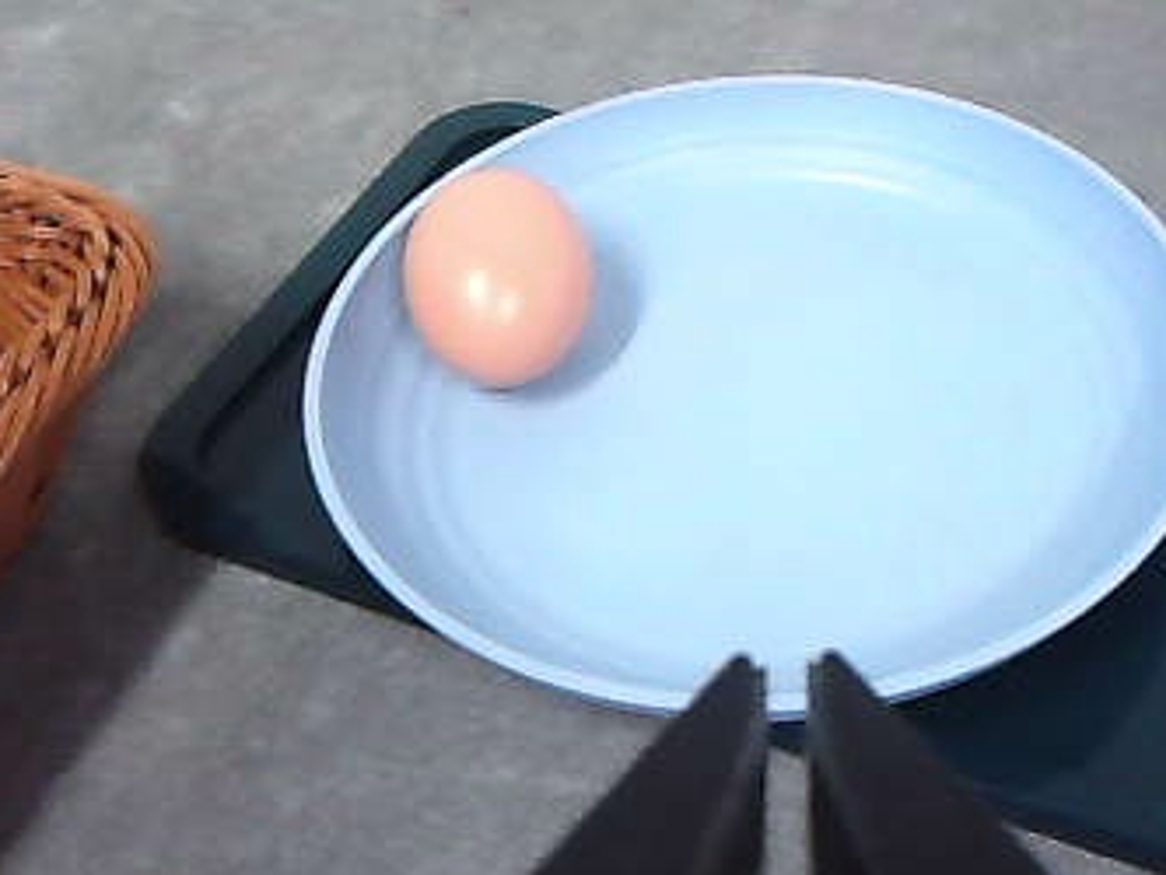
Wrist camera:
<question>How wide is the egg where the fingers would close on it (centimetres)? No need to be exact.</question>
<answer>4 cm</answer>
